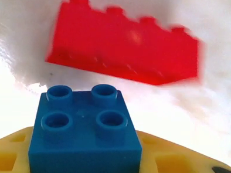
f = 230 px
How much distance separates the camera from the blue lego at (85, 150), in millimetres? Close to 63 mm.
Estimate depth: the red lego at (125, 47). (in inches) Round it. Around 4 in.
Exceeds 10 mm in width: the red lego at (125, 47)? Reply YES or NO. YES
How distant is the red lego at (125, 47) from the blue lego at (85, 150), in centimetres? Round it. The distance is about 4 cm.
